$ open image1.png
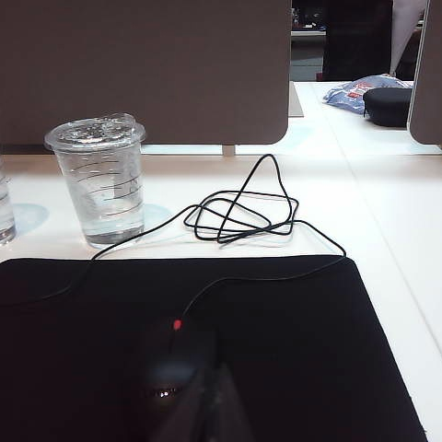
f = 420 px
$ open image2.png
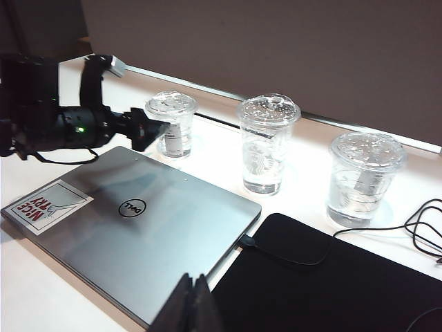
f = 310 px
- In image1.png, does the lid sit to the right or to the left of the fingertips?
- Left
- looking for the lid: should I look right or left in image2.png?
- Right
